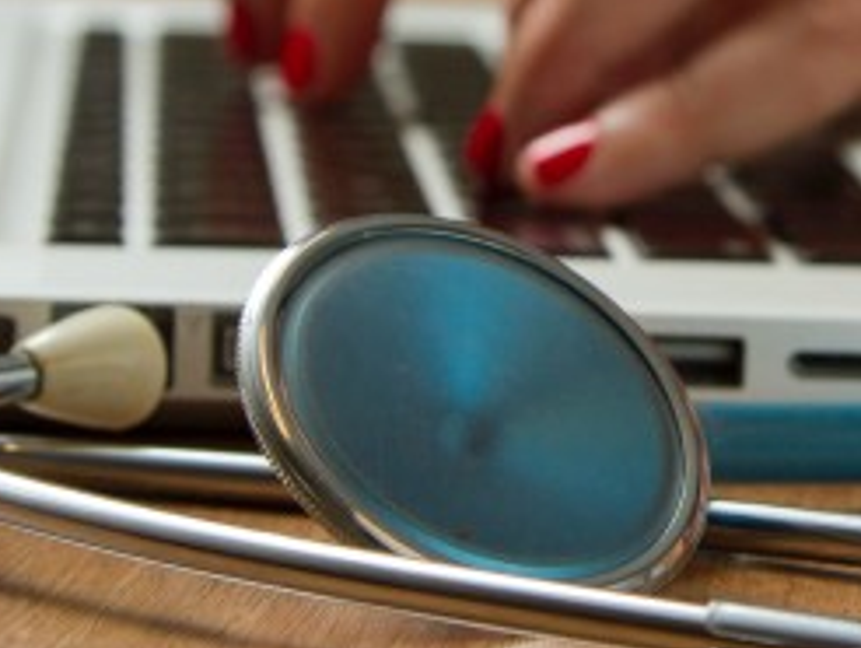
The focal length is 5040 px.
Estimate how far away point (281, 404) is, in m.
0.504
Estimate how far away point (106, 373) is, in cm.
55.7
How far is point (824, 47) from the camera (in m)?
0.679
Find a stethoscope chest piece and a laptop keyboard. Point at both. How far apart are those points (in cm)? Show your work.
Stethoscope chest piece: pixel (470, 404), depth ≈ 51.6 cm
Laptop keyboard: pixel (390, 180), depth ≈ 70.1 cm
Gap across the image ≈ 2.9 cm
Depth gap = 70.1 − 51.6 = 18.5 cm
Straight-line distance = √(gap across the image² + depth gap²) = √(2.9² + 18.5²) = 18.7 cm
